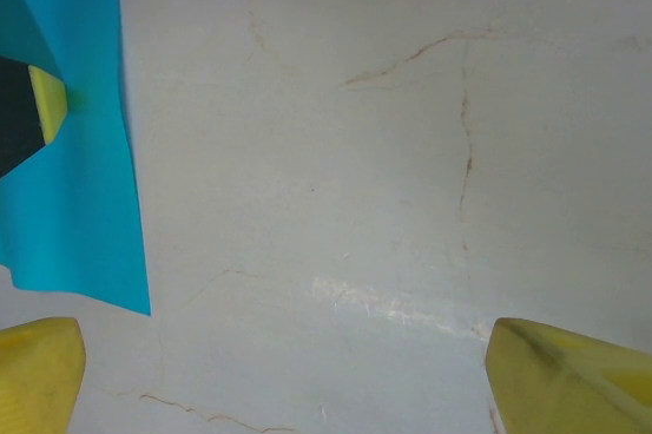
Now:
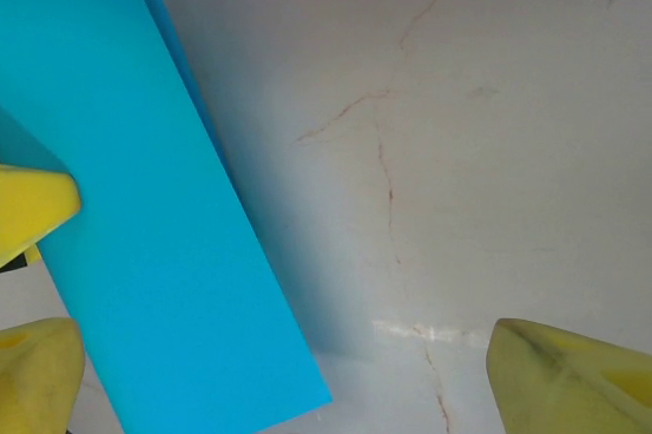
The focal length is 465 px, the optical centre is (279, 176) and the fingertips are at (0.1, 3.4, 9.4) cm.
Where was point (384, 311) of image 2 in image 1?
[436, 305]
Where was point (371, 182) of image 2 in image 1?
[445, 145]
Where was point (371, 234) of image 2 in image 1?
[433, 210]
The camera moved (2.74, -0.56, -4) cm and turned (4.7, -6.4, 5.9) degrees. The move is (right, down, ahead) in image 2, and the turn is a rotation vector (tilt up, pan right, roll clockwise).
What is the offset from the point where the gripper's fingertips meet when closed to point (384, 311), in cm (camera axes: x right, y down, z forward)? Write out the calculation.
Same point in image 1: (436, 305)
Lens distortion: small
Corrected for the turn = (436, 305) rotated by (-4.7, 6.4, -5.9) degrees = (517, 333)
Disparity in x = 517 − 384 = 133 px
Pixels from centre = 517 − 279 = 238 px
Depth = (focal length × move right − pixels from centre × move ahead) / disparity = (465 × 2.74 − 238 × (-4)) / 133 = (1274.1 − (-952)) / 133 = 2226.1 / 133 = 16.7 cm
Right of the camera = (x − centre x) × depth / focal length = (384 − 279) × 16.7 / 465 = 3.8 cm
Down from the camera = (y − centre y) × depth / focal length = (311 − 176) × 16.7 / 465 = 4.8 cm
Offset = (right, down, depth) − fingertips = (3.8, 4.8, 16.7) − (0.1, 3.4, 9.4) = (3.7, 1.4, 7.3) cm
Is that point where the fingertips would close? no
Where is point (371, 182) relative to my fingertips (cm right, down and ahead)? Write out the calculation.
Same point in image 1: (445, 145)
Lens distortion: small
Corrected for the turn = (445, 145) rotated by (-4.7, 6.4, -5.9) degrees = (503, 162)
Disparity in x = 503 − 371 = 132 px
Pixels from centre = 503 − 279 = 224 px
Depth = (focal length × move right − pixels from centre × move ahead) / disparity = (465 × 2.74 − 224 × (-4)) / 132 = (1274.1 − (-896)) / 132 = 2170.1 / 132 = 16.4 cm
Right of the camera = (x − centre x) × depth / focal length = (371 − 279) × 16.4 / 465 = 3.2 cm
Down from the camera = (y − centre y) × depth / focal length = (182 − 176) × 16.4 / 465 = 0.2 cm
Offset = (right, down, depth) − fingertips = (3.2, 0.2, 16.4) − (0.1, 3.4, 9.4) = (3.1, -3.2, 7.0) cm
Is that point where the fingertips would close? no
